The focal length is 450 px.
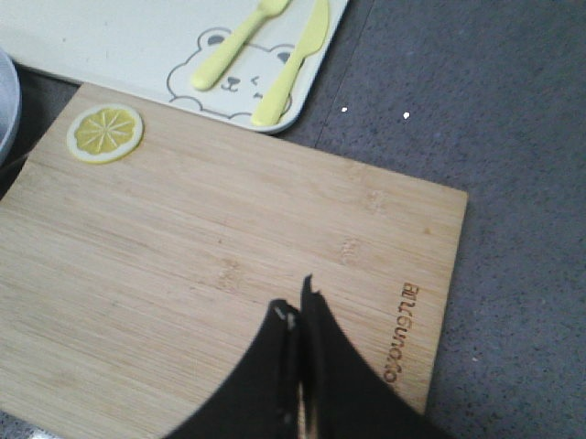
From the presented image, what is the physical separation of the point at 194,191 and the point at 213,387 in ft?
0.458

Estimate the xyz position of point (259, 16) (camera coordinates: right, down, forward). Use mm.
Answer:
(-30, -189, 444)

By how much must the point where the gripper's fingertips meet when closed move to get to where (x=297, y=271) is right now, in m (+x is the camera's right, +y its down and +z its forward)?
(0.002, 0.010, 0.189)

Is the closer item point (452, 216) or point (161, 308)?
point (161, 308)

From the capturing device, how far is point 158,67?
1.372 ft

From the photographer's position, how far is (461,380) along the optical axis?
0.287m

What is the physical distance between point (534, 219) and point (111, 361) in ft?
1.027

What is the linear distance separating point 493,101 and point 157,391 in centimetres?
35.5

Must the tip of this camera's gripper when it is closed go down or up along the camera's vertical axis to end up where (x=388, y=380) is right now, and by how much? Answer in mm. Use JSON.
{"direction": "down", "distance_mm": 71}

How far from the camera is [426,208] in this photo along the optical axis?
0.327 meters

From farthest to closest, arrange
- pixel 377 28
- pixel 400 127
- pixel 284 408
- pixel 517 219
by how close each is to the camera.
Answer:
1. pixel 377 28
2. pixel 400 127
3. pixel 517 219
4. pixel 284 408

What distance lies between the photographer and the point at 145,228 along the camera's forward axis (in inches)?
12.73

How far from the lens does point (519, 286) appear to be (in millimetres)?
317

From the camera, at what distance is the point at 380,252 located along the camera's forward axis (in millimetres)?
311

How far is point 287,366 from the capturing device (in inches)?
3.28

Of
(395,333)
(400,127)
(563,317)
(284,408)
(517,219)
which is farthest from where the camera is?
(400,127)

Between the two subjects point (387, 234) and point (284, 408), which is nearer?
point (284, 408)

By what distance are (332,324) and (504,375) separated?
0.243m

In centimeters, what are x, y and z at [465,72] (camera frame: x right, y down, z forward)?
(16.2, -12.6, 41.9)

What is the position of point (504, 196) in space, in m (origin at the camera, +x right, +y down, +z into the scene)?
(0.167, -0.010, 0.353)

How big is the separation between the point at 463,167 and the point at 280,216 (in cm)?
15.7

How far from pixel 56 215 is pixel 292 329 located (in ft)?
0.951

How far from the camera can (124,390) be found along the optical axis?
10.66 inches

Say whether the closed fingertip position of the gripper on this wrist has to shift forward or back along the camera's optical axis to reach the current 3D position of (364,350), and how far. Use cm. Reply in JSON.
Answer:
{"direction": "forward", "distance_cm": 16.3}

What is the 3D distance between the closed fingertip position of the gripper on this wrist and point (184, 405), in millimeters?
183

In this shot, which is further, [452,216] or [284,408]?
[452,216]

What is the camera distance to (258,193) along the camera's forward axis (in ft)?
1.103
